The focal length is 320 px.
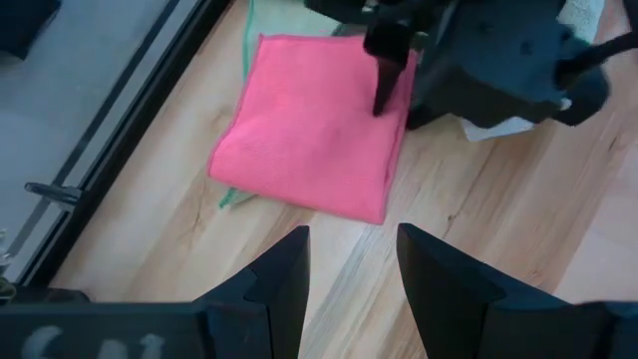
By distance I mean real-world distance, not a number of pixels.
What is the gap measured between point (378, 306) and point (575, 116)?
0.594 ft

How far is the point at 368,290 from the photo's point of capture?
0.249 meters

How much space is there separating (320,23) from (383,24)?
0.532 ft

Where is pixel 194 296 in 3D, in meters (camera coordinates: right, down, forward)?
(-0.116, 0.104, 0.293)

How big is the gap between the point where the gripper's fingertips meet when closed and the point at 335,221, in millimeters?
161

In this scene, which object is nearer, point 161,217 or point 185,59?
point 161,217

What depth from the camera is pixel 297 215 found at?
0.281m

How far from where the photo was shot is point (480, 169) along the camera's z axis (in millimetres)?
246

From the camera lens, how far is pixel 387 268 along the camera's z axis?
0.249 m

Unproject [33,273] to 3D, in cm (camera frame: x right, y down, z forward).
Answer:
(-30.2, 9.5, 33.4)

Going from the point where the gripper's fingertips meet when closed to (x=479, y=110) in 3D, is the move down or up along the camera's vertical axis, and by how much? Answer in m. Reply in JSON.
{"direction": "up", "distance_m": 0.055}

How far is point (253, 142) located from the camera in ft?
0.903

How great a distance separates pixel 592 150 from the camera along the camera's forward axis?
22.6 cm

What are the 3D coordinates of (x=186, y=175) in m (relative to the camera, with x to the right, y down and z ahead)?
(-0.138, -0.008, 0.330)

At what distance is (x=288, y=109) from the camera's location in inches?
11.03

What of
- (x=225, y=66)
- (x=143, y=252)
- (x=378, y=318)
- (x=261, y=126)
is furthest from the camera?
(x=225, y=66)

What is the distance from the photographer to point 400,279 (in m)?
0.244

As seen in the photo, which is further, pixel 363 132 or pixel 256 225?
pixel 256 225

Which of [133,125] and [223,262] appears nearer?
[223,262]

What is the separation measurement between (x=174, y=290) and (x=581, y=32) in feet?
1.288

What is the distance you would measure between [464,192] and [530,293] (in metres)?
0.197

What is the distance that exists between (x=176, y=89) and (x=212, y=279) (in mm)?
217

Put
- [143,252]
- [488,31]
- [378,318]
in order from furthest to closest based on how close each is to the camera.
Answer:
[143,252] → [378,318] → [488,31]

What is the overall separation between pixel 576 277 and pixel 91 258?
1.429ft

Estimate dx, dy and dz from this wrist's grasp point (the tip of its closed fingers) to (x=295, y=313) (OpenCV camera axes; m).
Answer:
(-0.017, 0.014, -0.029)

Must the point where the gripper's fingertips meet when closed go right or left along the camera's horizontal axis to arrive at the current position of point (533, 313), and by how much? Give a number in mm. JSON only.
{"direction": "right", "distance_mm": 21}

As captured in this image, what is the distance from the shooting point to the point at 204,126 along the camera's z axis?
338 millimetres
